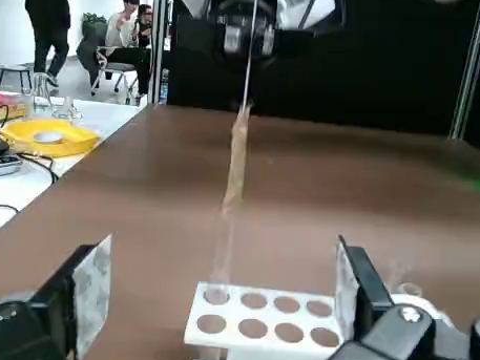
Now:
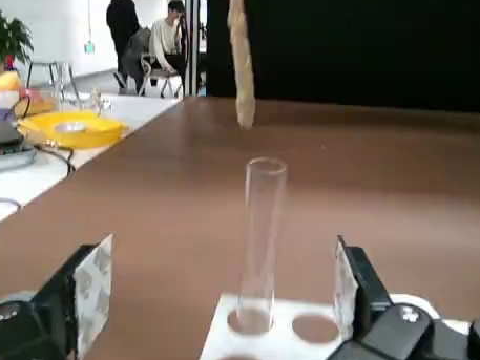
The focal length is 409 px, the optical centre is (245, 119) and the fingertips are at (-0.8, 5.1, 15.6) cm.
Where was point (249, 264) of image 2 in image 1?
[216, 266]
